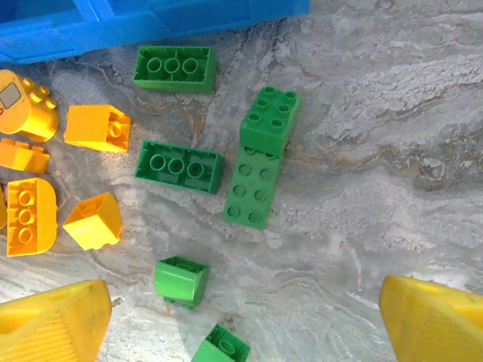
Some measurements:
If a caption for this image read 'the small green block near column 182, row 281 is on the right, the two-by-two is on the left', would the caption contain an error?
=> yes
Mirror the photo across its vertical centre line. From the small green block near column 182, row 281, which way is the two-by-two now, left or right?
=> left
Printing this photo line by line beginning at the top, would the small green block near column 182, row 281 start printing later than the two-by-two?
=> yes
